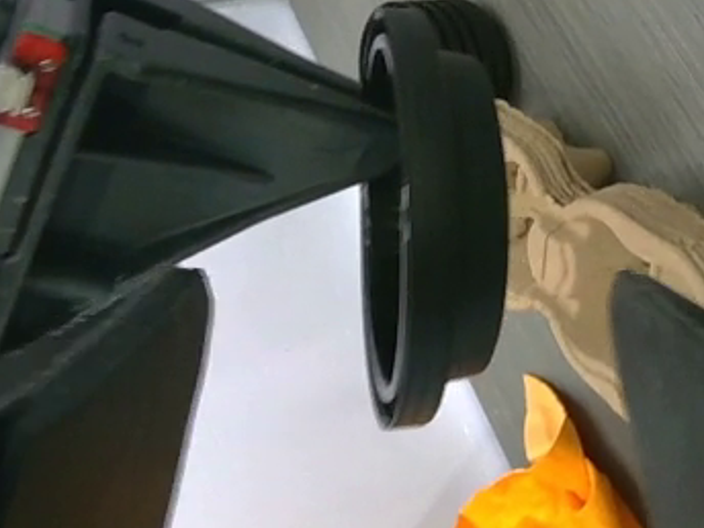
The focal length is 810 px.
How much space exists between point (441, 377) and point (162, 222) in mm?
80

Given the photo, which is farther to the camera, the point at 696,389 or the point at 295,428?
the point at 295,428

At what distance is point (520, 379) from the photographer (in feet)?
1.94

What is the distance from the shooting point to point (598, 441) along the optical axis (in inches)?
20.60

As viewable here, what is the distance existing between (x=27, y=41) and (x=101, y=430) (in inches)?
3.13

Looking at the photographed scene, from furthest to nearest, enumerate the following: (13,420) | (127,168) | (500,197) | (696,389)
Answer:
(127,168) → (500,197) → (696,389) → (13,420)

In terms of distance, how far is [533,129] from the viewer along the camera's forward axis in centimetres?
40.3

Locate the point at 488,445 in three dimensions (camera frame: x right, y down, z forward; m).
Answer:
(0.115, 0.151, 0.681)

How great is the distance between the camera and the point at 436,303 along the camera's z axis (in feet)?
0.49

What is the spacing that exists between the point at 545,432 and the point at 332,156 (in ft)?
1.27

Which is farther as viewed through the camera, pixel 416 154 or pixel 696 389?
pixel 416 154

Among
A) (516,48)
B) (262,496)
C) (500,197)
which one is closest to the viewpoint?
(500,197)

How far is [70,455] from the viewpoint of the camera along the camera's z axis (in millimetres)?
97

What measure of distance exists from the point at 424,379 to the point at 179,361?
0.05m

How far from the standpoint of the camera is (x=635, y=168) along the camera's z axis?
16.29 inches

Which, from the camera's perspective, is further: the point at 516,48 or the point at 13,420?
the point at 516,48

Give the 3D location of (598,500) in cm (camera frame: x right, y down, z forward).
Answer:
(14.7, 14.0, 47.8)

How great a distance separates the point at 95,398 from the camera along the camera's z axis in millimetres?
104

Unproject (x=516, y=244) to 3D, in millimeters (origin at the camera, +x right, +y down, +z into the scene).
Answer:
(97, -12, 467)

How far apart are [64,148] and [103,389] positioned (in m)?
0.07

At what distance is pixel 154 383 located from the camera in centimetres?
12.5

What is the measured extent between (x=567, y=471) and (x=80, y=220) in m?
0.39

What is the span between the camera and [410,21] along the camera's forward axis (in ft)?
0.55
